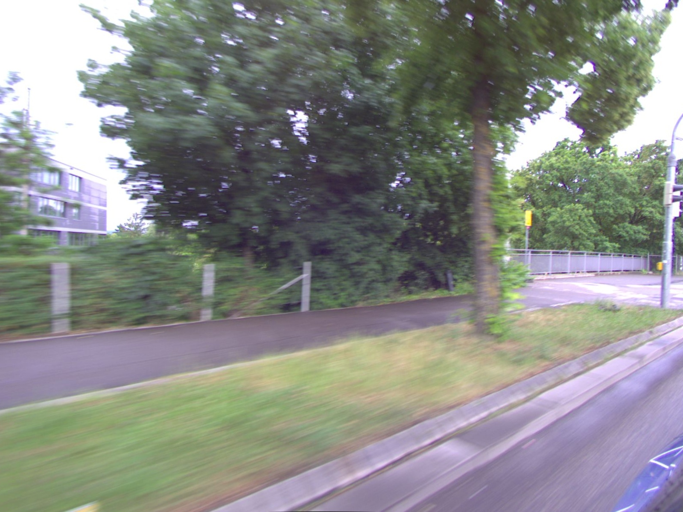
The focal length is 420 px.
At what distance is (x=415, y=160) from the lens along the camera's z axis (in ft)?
33.6

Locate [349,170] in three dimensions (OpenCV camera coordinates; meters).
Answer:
(0.17, -1.84, 9.41)

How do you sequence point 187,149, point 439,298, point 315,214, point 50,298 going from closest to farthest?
point 50,298 < point 187,149 < point 315,214 < point 439,298

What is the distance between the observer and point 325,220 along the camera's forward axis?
10.5 meters

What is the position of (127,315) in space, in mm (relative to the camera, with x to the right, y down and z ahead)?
(-3777, 1011, 7313)

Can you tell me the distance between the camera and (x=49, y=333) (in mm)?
6434

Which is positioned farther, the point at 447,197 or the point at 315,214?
the point at 447,197

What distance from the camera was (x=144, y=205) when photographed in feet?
33.9

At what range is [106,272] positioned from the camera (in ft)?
24.0

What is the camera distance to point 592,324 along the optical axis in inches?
328

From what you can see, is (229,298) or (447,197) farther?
(447,197)

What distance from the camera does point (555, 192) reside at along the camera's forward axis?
3537 cm

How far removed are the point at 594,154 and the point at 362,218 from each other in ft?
115

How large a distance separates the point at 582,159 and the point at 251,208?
32.7 m

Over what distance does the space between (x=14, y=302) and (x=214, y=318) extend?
10.3 feet

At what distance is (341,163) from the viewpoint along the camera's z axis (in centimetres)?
917

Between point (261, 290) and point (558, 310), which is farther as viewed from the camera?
point (558, 310)

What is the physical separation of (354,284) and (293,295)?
73.0 inches

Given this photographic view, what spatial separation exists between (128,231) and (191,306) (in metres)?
1.83

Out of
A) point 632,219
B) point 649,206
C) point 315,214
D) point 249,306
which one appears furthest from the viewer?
point 632,219

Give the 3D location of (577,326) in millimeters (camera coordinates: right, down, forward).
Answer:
(4367, 1251, 8063)

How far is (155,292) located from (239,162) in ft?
10.2

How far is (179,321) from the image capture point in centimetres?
809
